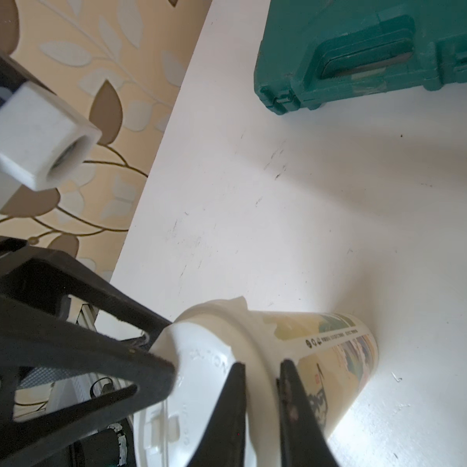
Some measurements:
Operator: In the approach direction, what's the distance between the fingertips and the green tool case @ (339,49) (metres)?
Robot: 0.247 metres
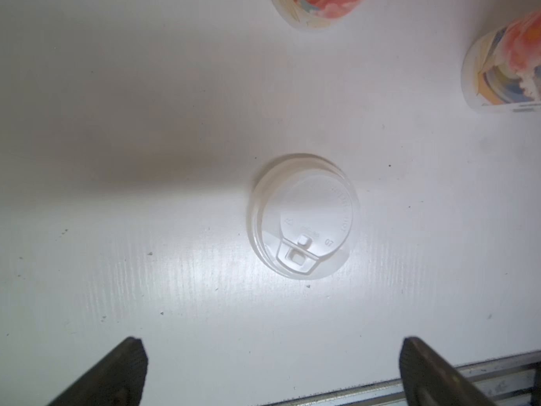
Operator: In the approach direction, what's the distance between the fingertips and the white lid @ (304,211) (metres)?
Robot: 0.104 metres
